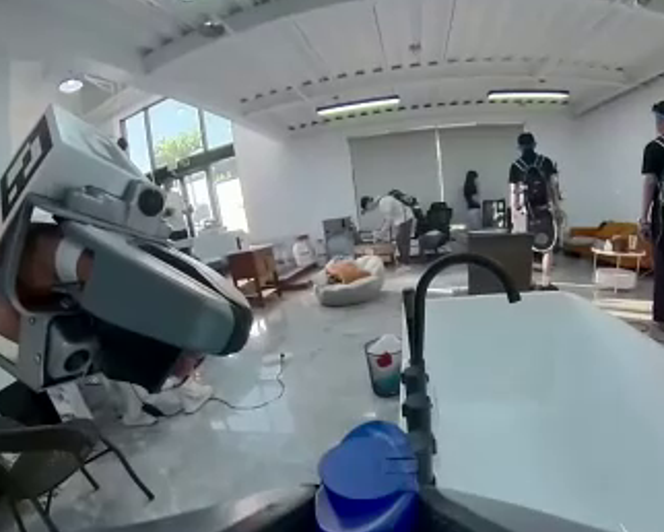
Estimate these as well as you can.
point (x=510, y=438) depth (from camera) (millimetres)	917
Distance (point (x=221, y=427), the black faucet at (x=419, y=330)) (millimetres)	1415
